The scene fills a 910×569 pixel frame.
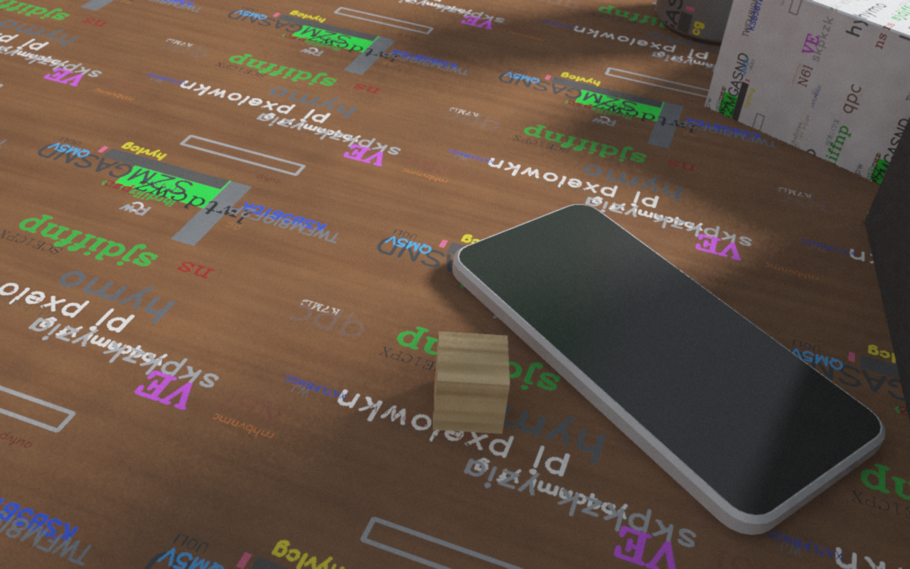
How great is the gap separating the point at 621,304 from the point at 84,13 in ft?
1.115

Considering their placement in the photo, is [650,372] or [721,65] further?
[721,65]

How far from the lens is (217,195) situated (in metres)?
0.382

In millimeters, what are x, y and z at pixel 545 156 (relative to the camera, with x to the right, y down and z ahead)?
(41, -58, 424)

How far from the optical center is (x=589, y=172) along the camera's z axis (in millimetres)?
416

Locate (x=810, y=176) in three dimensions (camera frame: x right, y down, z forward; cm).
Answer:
(16.1, -4.9, 42.8)

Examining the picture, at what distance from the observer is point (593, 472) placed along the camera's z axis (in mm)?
286

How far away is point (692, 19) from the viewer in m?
0.520

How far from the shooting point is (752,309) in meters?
0.351

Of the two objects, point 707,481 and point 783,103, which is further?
point 783,103

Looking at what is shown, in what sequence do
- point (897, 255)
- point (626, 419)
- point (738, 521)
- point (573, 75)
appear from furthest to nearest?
point (573, 75), point (897, 255), point (626, 419), point (738, 521)

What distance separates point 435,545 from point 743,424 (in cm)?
10.5

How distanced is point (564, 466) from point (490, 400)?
0.100 feet

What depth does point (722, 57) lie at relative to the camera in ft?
1.482

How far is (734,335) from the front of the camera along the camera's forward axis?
32.7 centimetres

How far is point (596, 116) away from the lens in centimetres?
45.6

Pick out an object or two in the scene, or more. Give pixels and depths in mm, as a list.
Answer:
- cube (470, 383): 281 mm

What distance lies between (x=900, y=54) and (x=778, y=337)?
145mm
